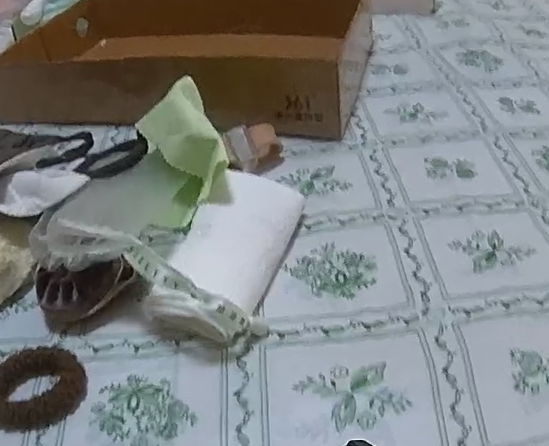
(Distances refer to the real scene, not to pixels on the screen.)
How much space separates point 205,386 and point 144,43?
18.84 inches

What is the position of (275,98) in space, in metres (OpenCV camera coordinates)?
(0.003, -0.094, 0.419)

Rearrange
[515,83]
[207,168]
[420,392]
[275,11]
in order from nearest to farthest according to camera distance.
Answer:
[420,392] < [207,168] < [515,83] < [275,11]

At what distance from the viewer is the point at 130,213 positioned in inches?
12.52

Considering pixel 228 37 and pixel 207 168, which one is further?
pixel 228 37

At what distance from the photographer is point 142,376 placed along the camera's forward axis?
27.1cm

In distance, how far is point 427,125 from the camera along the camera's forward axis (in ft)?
1.436

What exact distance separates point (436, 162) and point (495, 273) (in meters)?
0.115

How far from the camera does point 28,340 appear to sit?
0.293 metres

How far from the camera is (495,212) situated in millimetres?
348

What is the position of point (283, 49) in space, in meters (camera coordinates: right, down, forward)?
(0.015, -0.181, 0.572)

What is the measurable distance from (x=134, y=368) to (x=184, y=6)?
1.520 ft

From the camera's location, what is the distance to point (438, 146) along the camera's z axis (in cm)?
41.3

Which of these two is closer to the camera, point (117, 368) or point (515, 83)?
point (117, 368)

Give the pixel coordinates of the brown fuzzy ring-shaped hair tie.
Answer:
(34, 388)

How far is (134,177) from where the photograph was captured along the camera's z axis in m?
0.358

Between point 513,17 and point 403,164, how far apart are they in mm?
372

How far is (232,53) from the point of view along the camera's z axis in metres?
0.575
